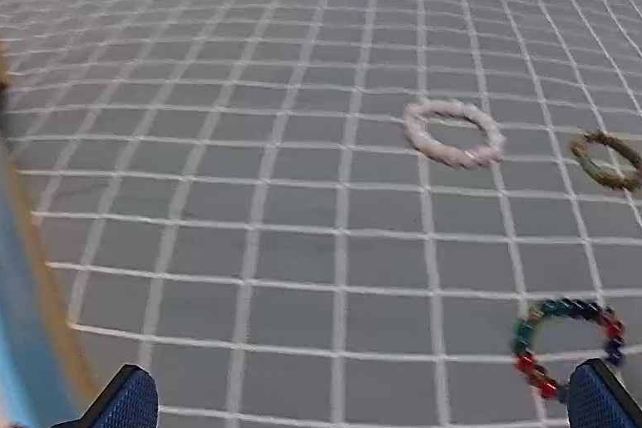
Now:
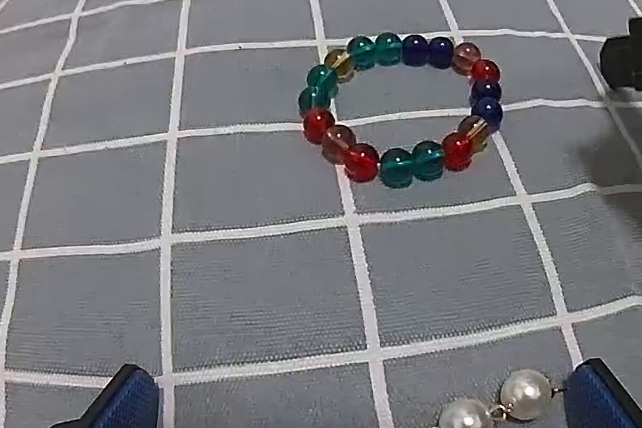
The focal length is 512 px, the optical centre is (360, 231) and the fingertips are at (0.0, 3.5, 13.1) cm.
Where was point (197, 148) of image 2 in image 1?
[456, 369]
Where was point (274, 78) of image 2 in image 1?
[497, 323]
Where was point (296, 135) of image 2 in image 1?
[512, 366]
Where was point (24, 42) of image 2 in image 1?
[297, 245]
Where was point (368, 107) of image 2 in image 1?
[550, 348]
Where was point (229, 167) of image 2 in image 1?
[477, 385]
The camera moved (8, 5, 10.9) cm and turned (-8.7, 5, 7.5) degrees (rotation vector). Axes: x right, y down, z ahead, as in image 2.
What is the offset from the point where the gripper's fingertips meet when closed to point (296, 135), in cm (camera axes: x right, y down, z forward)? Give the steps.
Match in image 1: (512, 366)
Lens distortion: too large to triangulate
Depth by eye ~ 14.9 cm
Right of the camera = (x - centre x) * depth / focal length = (296 - 360) * 14.9 / 512 = -1.9 cm
Down from the camera = (y - centre y) * depth / focal length = (135 - 231) * 14.9 / 512 = -2.8 cm
From the fingertips = (right, down, depth) - fingertips = (-1.9, -2.8, 14.9) - (0.0, 3.5, 13.1) = (-1.9, -6.3, 1.8) cm
Between the fingers? no
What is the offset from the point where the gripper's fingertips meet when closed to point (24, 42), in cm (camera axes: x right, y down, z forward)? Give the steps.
Match in image 1: (297, 245)
Lens distortion: too large to triangulate
Depth by eye ~ 16.9 cm
Right of the camera ~ -14.0 cm
Down from the camera ~ -7.8 cm
From the fingertips = (right, down, depth) - fingertips = (-14.0, -7.8, 16.9) - (0.0, 3.5, 13.1) = (-14.0, -11.3, 3.8) cm
Between the fingers? no
